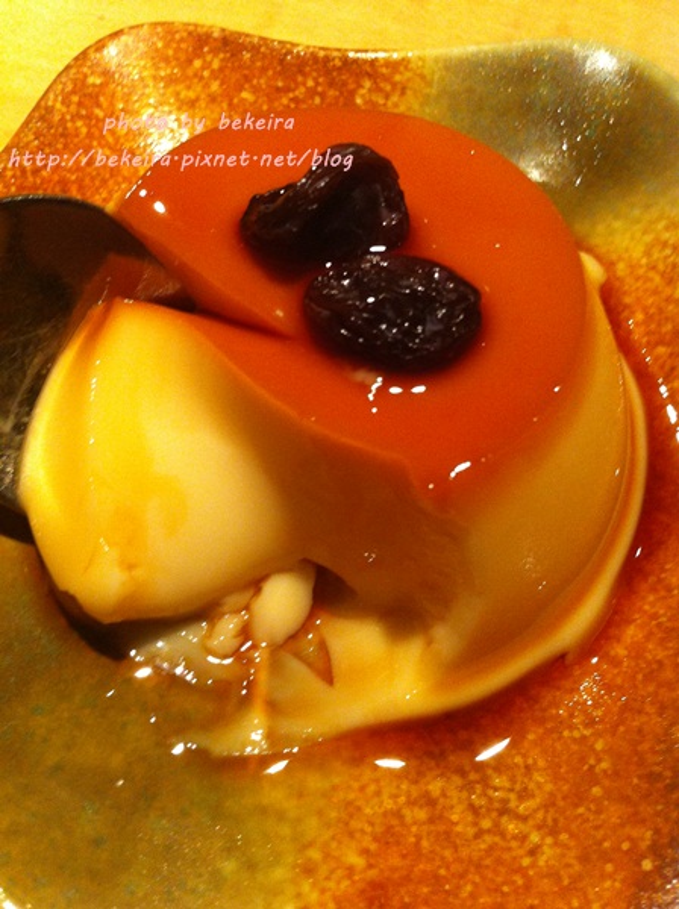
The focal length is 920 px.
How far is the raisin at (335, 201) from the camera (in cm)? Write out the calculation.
Edges: (239, 231), (401, 188)
True size ≈ 2.0 cm
Size in pixels = √((401 - 239)² + (231 - 188)²) = 168 px
Distance from the camera = focal length × true size / size in pixels = 920 × 2.0 / 168 = 11.0 cm
